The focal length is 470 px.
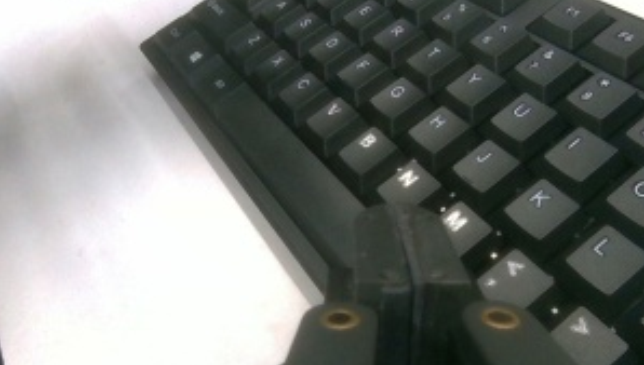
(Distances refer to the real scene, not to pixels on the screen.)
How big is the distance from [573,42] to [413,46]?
0.163 ft

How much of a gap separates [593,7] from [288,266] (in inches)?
4.91

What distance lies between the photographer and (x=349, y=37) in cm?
17.8

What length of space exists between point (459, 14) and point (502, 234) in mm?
83

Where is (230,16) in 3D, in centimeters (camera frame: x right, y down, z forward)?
(-3.8, -7.0, 20.4)

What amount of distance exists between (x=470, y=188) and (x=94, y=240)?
13.5cm

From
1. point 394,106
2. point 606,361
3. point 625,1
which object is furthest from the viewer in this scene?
point 625,1

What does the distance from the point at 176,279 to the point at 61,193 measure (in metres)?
0.075

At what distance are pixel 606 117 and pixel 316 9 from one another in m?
0.116

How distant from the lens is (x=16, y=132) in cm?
23.0

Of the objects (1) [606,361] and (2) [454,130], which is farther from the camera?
(2) [454,130]

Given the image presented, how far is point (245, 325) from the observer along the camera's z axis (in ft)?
0.456

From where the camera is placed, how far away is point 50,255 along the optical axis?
178 mm

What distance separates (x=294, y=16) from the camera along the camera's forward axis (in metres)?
0.190

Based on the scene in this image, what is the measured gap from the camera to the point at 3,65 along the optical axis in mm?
271

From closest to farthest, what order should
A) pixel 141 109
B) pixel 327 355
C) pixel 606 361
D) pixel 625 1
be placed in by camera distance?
pixel 327 355
pixel 606 361
pixel 625 1
pixel 141 109

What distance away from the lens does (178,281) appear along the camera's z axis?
0.507 feet

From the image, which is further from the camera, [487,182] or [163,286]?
[163,286]

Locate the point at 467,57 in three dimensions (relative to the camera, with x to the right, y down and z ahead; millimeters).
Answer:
(48, -41, 154)

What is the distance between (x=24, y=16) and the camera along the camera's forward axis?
0.300m

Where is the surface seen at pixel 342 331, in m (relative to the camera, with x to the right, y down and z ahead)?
(0.003, 0.021, 0.064)

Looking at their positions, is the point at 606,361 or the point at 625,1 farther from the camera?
the point at 625,1

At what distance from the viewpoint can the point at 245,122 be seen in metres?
0.164
